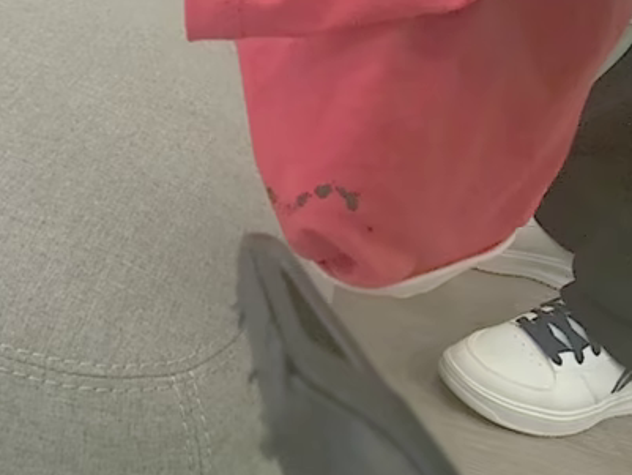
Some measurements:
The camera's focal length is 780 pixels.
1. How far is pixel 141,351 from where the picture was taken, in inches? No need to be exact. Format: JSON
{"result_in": 12}
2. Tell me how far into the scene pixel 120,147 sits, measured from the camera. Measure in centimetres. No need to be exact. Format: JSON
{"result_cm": 37}
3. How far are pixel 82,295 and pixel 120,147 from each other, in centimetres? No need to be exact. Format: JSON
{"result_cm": 9}
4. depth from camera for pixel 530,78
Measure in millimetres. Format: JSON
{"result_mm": 236}
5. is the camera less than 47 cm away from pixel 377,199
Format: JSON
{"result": true}
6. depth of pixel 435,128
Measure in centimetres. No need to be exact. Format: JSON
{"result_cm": 24}
